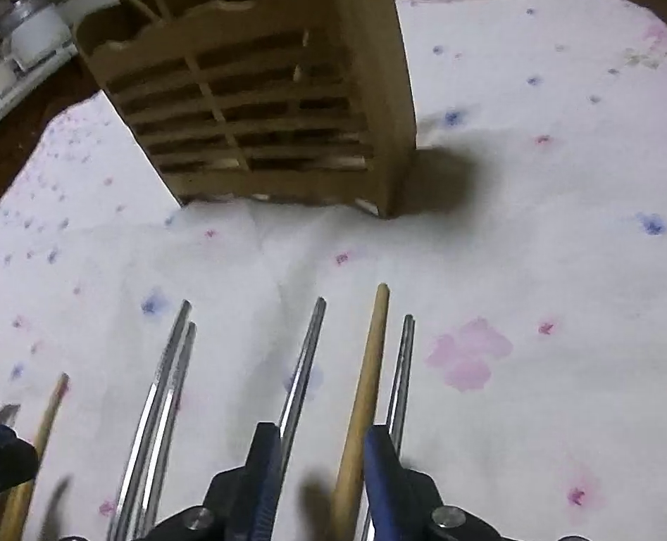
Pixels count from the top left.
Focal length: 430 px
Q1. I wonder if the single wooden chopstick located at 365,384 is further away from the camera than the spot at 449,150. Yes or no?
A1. No.

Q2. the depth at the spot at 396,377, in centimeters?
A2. 15 centimeters or so.

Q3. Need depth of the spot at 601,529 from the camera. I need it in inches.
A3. Somewhere near 4 inches.

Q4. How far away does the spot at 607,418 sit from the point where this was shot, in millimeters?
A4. It's 118 millimeters away.

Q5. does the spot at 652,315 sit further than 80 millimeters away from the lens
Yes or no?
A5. Yes.

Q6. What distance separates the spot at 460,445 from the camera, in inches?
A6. Approximately 5 inches.

